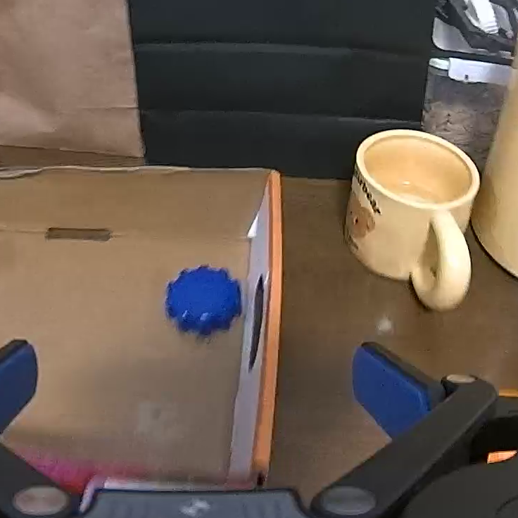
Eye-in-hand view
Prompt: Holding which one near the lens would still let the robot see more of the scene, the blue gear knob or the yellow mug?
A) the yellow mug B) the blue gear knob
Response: B)

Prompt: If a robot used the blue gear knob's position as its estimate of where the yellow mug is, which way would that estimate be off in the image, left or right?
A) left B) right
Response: A)

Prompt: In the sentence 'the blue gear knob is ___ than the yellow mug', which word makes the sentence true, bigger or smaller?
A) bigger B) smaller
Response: B)

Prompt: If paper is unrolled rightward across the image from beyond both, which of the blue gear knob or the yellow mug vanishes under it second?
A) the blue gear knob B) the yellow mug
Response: B)

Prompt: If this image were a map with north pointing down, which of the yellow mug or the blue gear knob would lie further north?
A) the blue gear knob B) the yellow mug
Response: A)

